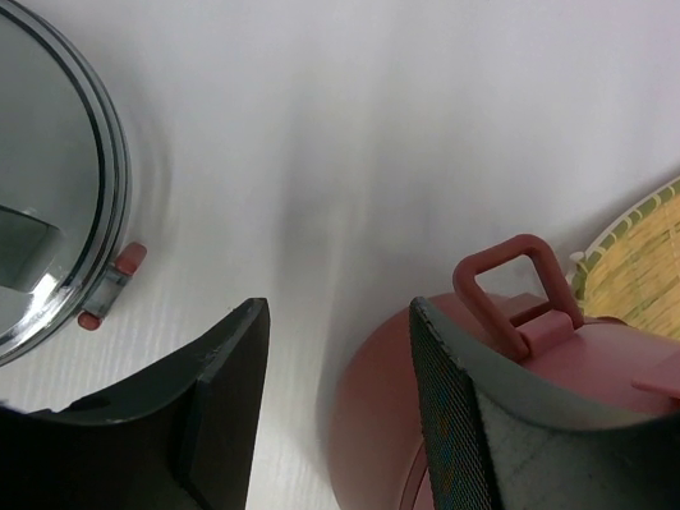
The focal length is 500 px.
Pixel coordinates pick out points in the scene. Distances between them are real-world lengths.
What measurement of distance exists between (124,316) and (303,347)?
0.084 meters

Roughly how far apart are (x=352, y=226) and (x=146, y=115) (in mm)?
107

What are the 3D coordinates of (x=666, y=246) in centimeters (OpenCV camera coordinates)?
(21.0, -0.6, 32.1)

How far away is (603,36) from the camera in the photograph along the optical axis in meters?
0.294

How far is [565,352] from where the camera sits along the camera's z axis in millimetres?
154

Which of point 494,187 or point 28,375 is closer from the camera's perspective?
point 28,375

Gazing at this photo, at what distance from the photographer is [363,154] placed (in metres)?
0.247

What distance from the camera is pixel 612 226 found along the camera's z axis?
29.3 centimetres

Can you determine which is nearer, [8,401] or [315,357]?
[8,401]

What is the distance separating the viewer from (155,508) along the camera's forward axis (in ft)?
0.217

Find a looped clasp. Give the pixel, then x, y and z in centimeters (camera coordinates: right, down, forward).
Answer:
[518, 274], at (10.2, 1.1, 28.8)

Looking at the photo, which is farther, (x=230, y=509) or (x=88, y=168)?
(x=88, y=168)

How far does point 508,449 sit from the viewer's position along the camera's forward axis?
2.49 inches

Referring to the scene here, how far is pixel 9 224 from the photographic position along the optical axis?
15.1 cm

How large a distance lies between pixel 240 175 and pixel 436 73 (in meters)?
0.116

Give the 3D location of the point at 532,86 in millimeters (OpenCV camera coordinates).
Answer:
(108, -95, 280)

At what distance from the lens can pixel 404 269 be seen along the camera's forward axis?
0.857 feet

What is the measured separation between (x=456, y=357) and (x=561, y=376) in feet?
0.202
